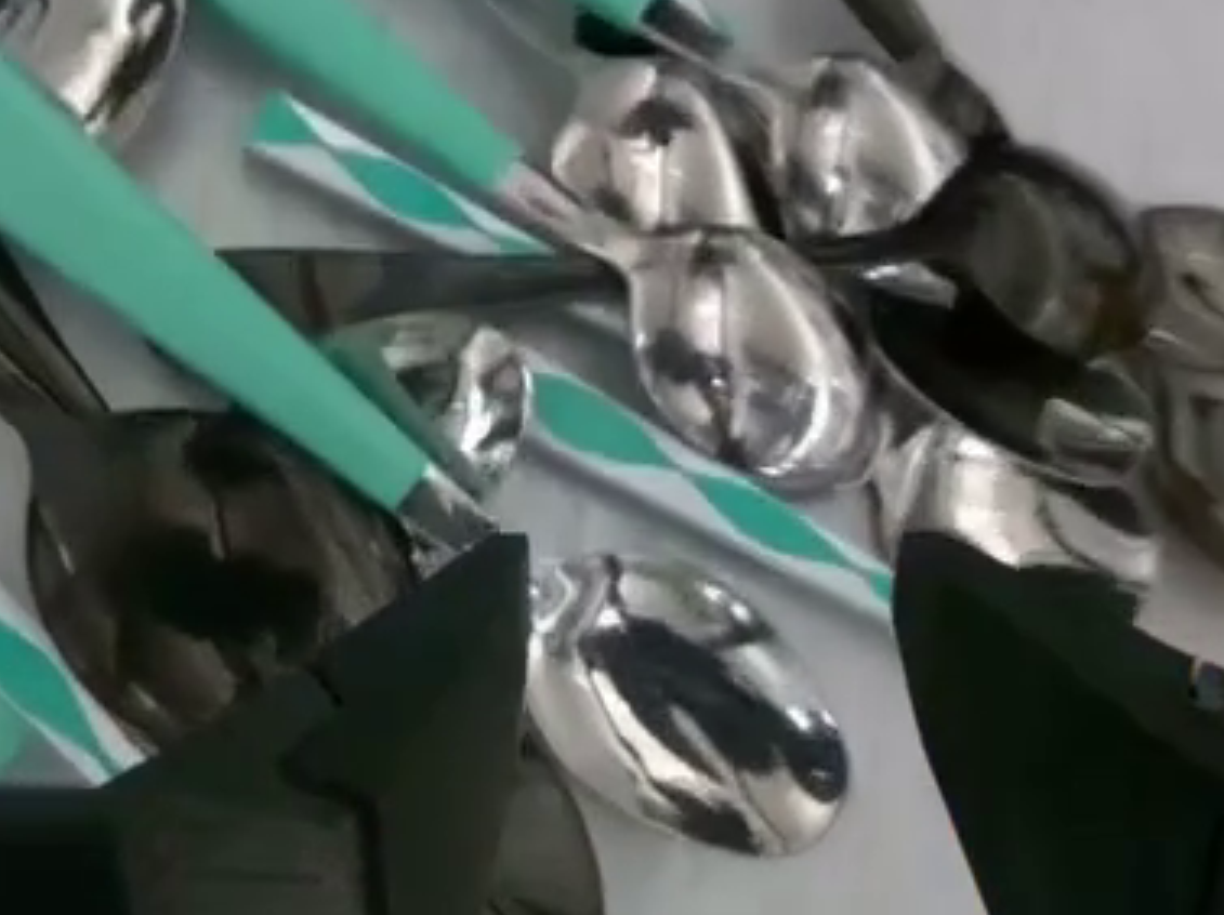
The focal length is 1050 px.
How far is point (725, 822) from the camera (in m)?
0.163
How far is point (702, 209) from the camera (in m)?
0.189
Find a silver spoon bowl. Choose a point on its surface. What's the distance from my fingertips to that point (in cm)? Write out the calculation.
Where the fingertips would meet: pixel (712, 568), depth: about 10.9 cm
Silver spoon bowl: pixel (683, 728), depth: about 16.4 cm
Forward = object depth - fingertip depth = 16.4 - 10.9 = 5.5 cm
Right of the fingertips: about 0.1 cm
Down from the fingertips: about 3.5 cm
Total distance = sqrt(forward^2 + right^2 + down^2) = sqrt(5.5^2 + 0.1^2 + 3.5^2) = 6.5 cm
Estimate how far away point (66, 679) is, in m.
0.140
